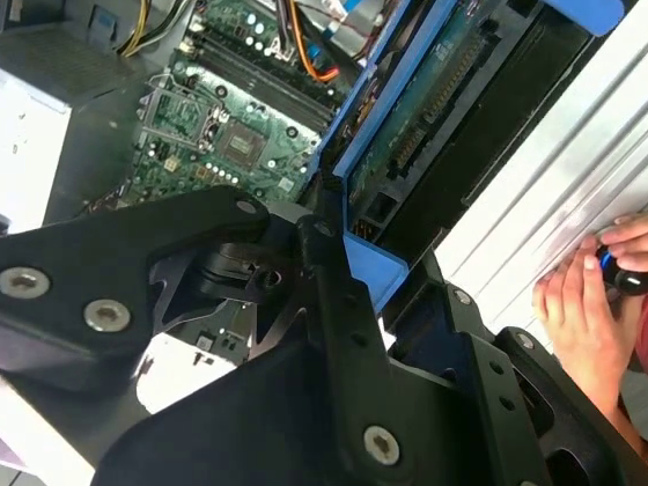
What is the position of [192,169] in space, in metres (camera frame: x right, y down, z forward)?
(-0.134, -0.075, 0.476)

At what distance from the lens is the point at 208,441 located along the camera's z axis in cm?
6.1

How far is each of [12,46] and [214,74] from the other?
15.5cm

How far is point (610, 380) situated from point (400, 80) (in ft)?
1.709

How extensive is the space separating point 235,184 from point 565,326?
38.7 centimetres

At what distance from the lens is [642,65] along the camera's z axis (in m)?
0.399

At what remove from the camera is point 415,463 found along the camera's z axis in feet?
0.205

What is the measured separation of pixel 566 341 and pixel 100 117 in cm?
51.2

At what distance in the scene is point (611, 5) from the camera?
92 millimetres

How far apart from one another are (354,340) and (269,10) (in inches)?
15.31

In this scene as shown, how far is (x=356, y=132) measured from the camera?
0.155 metres

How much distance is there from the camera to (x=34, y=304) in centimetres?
6.3

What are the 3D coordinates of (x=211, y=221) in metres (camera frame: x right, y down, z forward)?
(-0.024, -0.005, 0.098)

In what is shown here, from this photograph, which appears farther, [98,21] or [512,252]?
[512,252]

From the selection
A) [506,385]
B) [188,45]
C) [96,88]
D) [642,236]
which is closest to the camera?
[506,385]

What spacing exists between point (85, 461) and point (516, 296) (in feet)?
1.775

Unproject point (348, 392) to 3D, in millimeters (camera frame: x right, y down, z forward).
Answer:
(4, 22, 67)

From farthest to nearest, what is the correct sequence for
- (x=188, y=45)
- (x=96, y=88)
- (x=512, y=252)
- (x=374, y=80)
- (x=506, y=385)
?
(x=512, y=252) → (x=188, y=45) → (x=96, y=88) → (x=374, y=80) → (x=506, y=385)

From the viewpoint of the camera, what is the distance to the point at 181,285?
0.101m

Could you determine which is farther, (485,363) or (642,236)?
(642,236)

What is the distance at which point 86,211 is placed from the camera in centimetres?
43.6

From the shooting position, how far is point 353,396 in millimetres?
67

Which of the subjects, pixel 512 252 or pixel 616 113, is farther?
pixel 512 252
